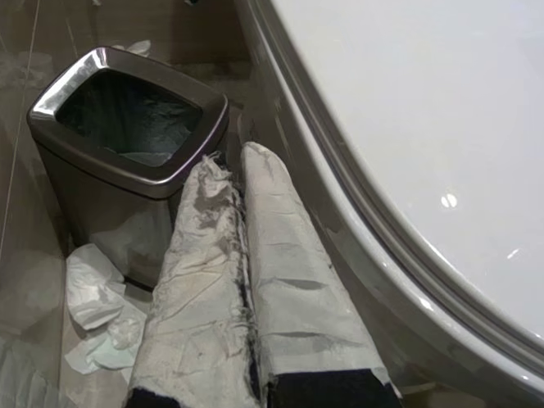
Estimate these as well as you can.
camera distance the surface at (132,98) minus the surface at (355,61):
0.219 meters
the surface at (11,48) depth (from camera):
0.576 meters
distance the surface at (11,48) to the surface at (510,167):
0.523 meters
viewer distance to the surface at (190,148):
0.595 meters
farther from viewpoint the surface at (390,177) vs the surface at (127,120):
the surface at (127,120)
the surface at (510,167) distance from viewpoint:
0.420 meters
